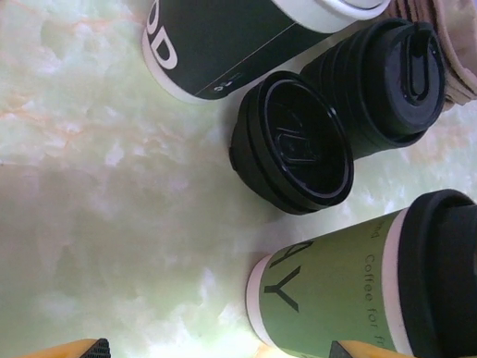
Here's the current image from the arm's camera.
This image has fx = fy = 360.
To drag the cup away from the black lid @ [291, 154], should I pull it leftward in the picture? no
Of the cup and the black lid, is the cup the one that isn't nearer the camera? no
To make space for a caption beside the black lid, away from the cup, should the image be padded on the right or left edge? left
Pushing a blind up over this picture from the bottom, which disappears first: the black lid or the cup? the cup
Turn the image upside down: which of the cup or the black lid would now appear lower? the black lid
